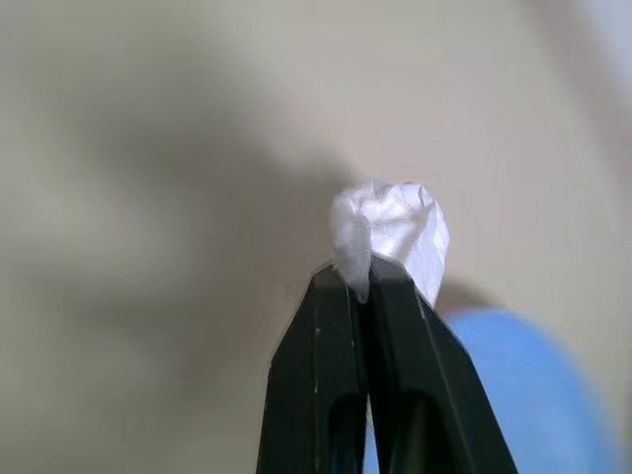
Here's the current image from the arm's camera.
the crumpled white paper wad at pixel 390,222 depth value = 11.6 centimeters.
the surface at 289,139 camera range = 17.0 centimeters.
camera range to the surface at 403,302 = 7.0 centimeters.
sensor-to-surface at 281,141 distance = 16.7 centimeters.
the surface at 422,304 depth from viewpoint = 7.2 centimeters.
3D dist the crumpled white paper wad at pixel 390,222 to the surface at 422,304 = 4.8 centimeters.
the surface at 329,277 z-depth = 7.8 centimeters.
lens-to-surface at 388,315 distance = 6.9 centimeters.
